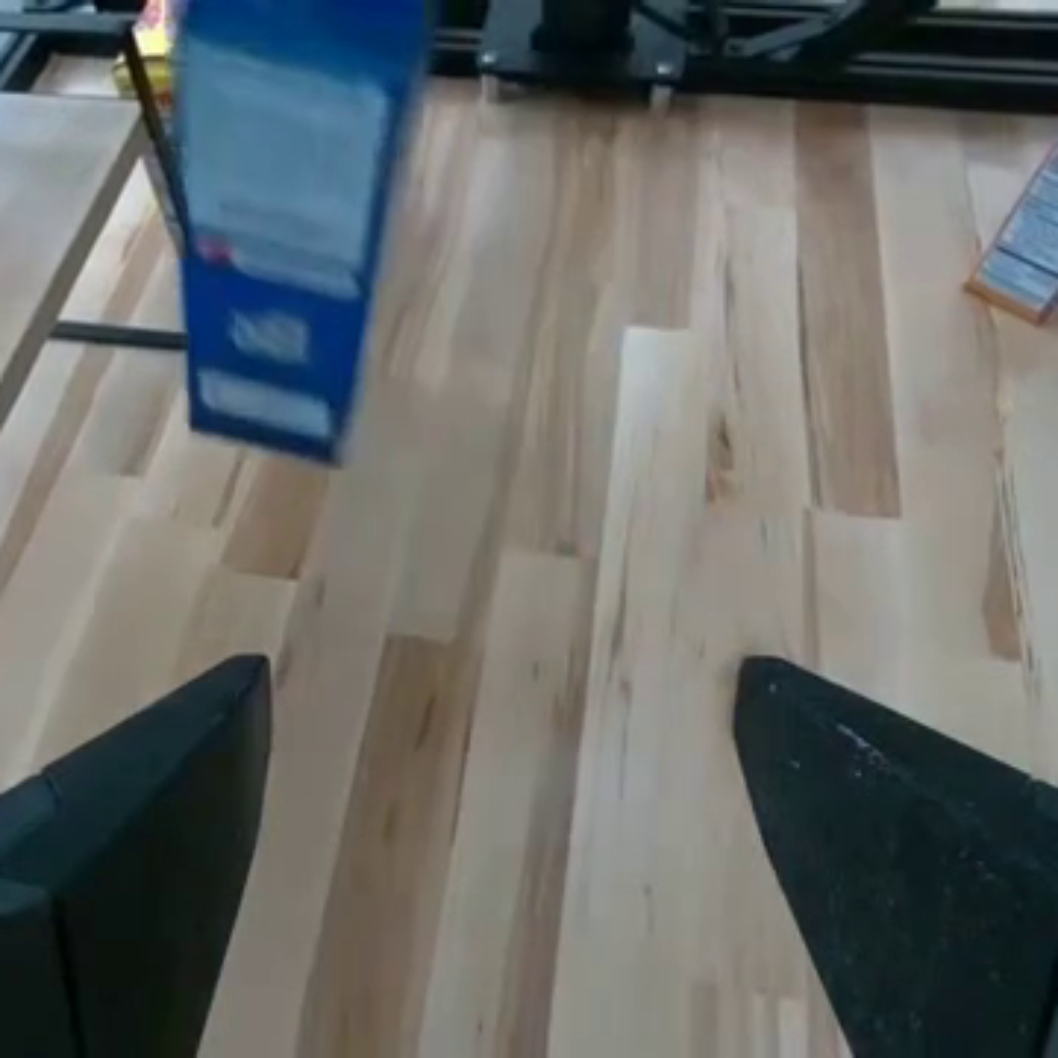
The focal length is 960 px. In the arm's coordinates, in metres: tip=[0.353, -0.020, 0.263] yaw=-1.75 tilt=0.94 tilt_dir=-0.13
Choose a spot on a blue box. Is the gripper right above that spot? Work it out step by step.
Blue box: at (295, 69)
Where the gripper would land: (513, 1023)
Gap right in the picture ≈ -0.032 m
Gap up in the picture ≈ 0.112 m
Picture right, in the arm's axes = (cos(yaw), sin(yaw)) = (cos(-1.75), sin(-1.75)) = (-0.178, -0.984)
Picture up, in the arm's axes = (-sin(yaw), cos(yaw)) = (0.984, -0.178)
Move = gap right × picture right + gap up × picture up = -0.032 × (-0.178, -0.984) + 0.112 × (0.984, -0.178) = (0.116, 0.012) m
New position = tip + move = (0.353, -0.020) + (0.116, 0.012) = (0.469, -0.008) m
Length of the move = √(0.116² + 0.012²) = 0.117 m
Lined up (within 0.02 m)? 0.117 ≥ 0.02, so no
